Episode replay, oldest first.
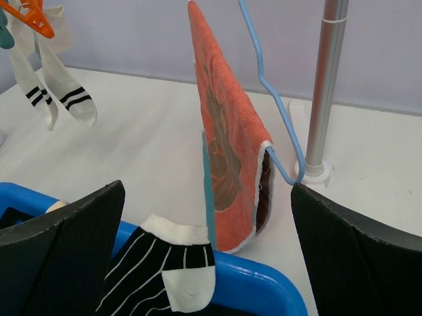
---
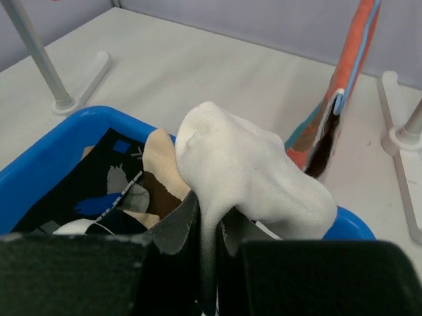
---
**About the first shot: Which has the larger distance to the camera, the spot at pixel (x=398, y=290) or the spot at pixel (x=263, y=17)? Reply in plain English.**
the spot at pixel (x=263, y=17)

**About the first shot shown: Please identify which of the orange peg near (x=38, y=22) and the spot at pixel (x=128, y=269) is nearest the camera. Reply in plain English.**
It looks like the spot at pixel (x=128, y=269) is nearer.

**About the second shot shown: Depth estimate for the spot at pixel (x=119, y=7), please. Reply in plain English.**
That's 0.873 metres.

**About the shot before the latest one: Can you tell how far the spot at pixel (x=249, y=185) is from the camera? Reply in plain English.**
Looks like 0.269 metres.

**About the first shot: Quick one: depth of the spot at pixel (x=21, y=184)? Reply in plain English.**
Maybe 0.499 metres.

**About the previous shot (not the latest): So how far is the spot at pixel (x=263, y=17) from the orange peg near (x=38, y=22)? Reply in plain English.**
Looks like 0.402 metres.

